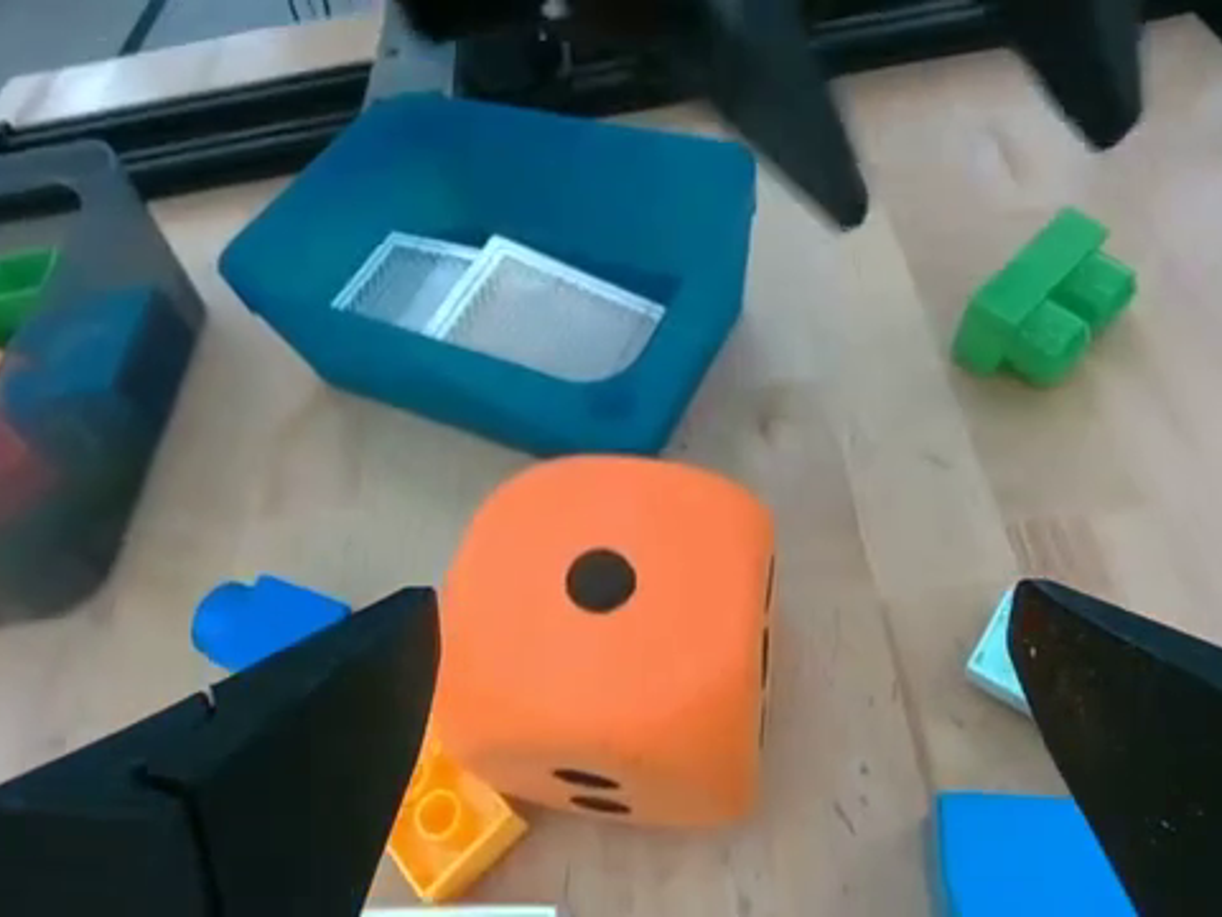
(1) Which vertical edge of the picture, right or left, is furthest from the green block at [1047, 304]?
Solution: left
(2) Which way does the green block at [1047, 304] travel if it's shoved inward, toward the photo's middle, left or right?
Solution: left
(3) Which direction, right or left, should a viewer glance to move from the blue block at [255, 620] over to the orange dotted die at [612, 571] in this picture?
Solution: right
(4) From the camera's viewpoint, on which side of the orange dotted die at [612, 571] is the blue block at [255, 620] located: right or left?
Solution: left
